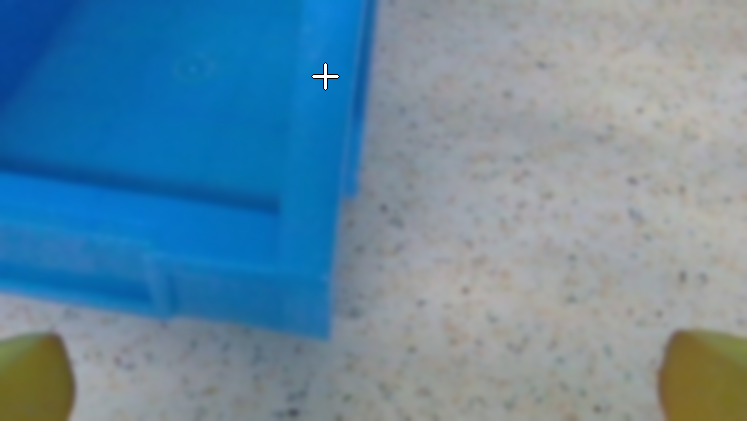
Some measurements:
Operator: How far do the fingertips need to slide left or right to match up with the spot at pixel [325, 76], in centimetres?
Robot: left: 0.7 centimetres
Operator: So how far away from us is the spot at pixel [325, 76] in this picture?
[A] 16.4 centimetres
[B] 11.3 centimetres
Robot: [B]
